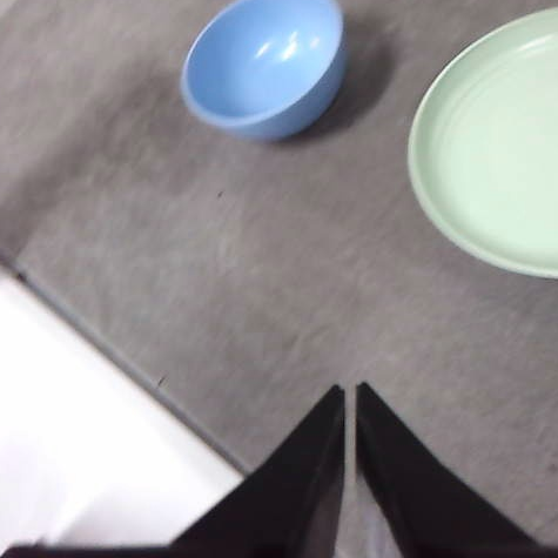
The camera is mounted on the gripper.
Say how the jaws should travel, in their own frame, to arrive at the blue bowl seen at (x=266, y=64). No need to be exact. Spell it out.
Seventy-two millimetres to the left / seventy-six millimetres up / four hundred millimetres forward.

